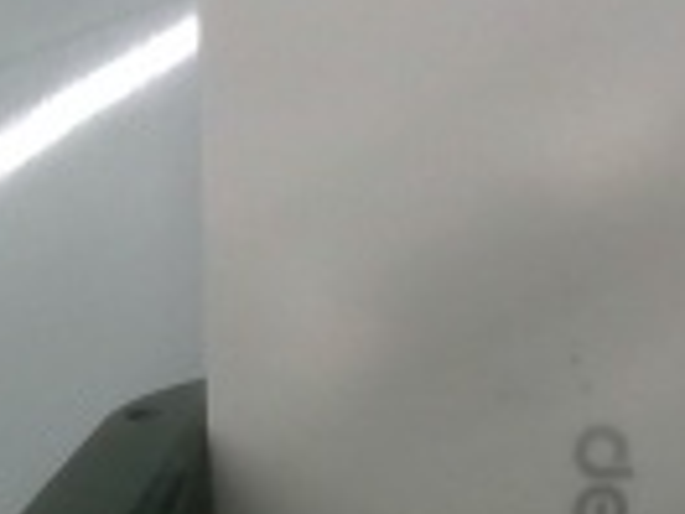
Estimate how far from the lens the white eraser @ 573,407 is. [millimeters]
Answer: 88
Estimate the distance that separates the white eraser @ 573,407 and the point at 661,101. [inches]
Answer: 1.0
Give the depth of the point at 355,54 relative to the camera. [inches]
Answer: 3.6
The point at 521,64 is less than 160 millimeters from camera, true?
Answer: Yes.
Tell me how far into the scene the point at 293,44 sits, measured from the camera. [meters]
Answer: 0.092
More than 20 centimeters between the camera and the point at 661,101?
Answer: No.
